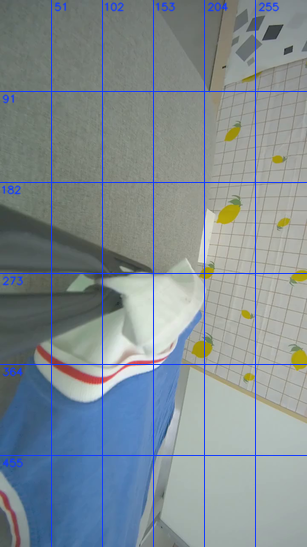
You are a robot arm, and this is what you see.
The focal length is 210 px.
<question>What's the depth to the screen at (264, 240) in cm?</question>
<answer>78.4 centimeters.</answer>
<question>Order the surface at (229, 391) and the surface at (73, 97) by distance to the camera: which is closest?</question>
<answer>The surface at (73, 97).</answer>
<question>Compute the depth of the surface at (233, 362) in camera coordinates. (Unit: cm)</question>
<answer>84.0 centimeters.</answer>
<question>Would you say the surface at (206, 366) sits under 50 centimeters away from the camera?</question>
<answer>No.</answer>
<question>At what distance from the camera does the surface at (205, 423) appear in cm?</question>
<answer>109.4 centimeters.</answer>
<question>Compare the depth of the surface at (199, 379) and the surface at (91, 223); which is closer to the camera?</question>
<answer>The surface at (91, 223).</answer>
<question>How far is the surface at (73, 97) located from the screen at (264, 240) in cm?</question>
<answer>77.2 centimeters.</answer>
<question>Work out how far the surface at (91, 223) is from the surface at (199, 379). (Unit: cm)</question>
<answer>115.1 centimeters.</answer>
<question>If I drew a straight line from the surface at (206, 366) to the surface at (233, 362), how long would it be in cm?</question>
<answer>13.3 centimeters.</answer>
